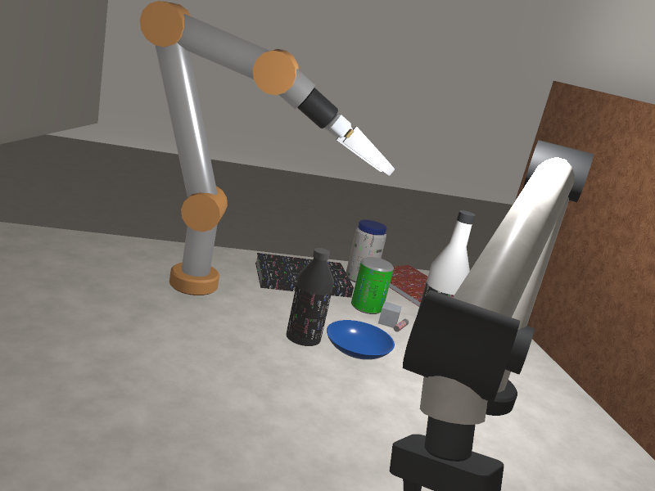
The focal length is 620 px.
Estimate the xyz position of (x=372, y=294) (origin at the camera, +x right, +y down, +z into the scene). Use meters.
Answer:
(0.097, 0.106, 1.357)

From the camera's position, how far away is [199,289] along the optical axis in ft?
4.203

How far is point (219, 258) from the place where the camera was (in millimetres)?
1501

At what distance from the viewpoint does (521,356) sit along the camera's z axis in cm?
104.8

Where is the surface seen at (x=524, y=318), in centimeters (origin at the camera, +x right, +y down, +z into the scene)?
(33.7, 12.5, 106.8)

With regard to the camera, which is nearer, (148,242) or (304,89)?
(304,89)

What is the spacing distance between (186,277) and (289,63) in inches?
18.80

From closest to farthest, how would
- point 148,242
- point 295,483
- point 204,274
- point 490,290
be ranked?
point 490,290 < point 295,483 < point 204,274 < point 148,242

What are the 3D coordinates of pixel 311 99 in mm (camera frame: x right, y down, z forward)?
(-30, -271, 1157)

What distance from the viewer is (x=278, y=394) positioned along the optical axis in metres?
1.016

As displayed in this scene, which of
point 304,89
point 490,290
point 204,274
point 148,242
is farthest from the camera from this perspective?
point 148,242

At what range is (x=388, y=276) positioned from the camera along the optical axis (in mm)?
1353

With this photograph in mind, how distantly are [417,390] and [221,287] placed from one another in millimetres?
485

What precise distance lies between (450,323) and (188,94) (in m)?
0.781

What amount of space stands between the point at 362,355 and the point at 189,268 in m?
0.407

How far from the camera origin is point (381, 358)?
3.931ft

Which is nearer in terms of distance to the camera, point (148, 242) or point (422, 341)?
point (422, 341)

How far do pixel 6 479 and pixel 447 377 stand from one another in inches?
20.97

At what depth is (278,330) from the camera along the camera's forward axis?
1.221 meters

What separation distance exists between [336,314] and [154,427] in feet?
1.789

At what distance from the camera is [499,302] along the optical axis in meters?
0.654

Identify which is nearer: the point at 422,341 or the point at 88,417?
the point at 422,341

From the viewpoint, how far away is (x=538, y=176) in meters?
0.972
